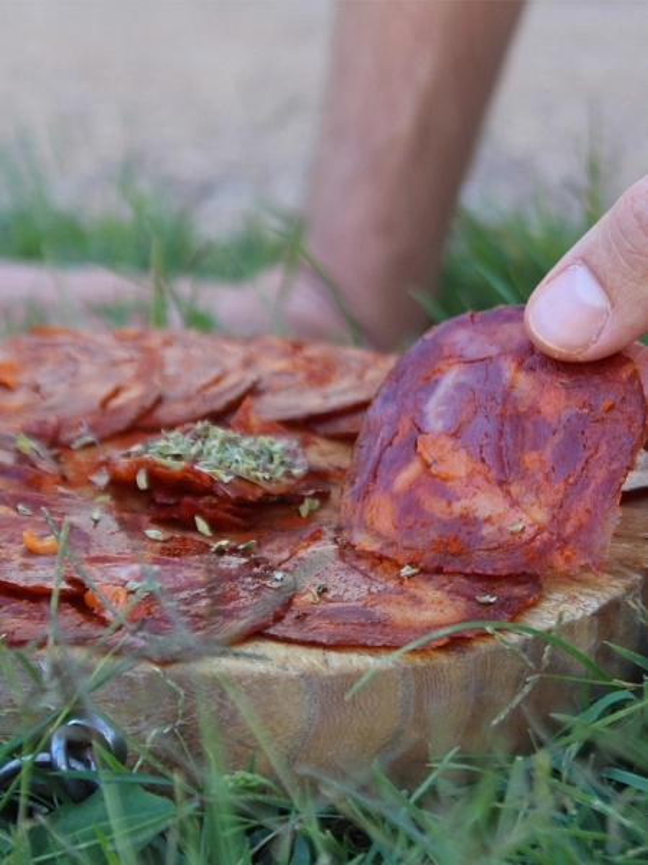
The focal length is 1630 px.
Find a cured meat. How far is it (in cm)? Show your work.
Pixel: (389, 600)
Opposite edges: (294, 597), (536, 600)
Size in the image = √((536 - 294)² + (600 - 597)²) = 242 px
Physical size ≈ 4.6 cm
Distance = focal length · physical size / size in the image = 1630 · 4.6 / 242 = 31.0 cm
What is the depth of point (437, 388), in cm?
32.8
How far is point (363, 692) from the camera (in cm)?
29.9
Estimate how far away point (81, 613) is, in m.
0.304
